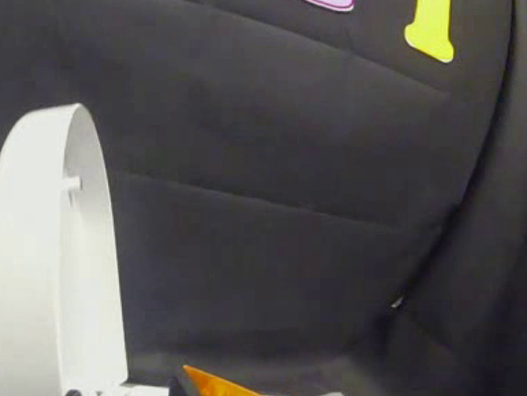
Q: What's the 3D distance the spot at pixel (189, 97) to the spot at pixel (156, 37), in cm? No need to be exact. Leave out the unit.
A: 13
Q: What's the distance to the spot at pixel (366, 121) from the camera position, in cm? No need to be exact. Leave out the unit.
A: 90
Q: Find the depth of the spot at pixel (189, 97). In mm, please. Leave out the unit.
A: 765
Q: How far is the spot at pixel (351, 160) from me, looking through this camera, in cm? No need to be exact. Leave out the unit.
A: 91
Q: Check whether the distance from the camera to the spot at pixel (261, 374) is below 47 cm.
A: No.
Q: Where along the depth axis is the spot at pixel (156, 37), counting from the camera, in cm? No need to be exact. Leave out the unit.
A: 71
